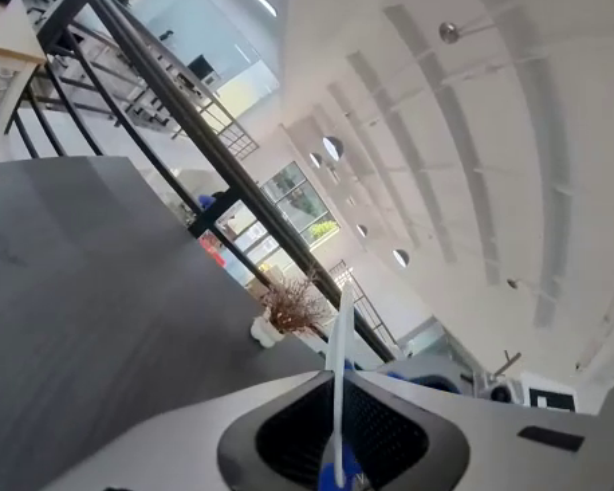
> i need the depth for point (x=476, y=192)
No need to be exact.
2.8 metres.
> i need the depth for point (x=503, y=338)
No need to be exact.
2.6 metres.
> i need the depth for point (x=187, y=319)
No need to be exact.
0.4 metres.
> i need the depth for point (x=491, y=189)
No need to be exact.
2.4 metres.
> i need the depth for point (x=221, y=338)
No need to be exact.
0.5 metres.
> i need the depth for point (x=405, y=124)
No need to be exact.
3.4 metres.
> Straight-line distance, point (x=491, y=189) to point (x=164, y=404)? No need to be exact.
4.0 metres.
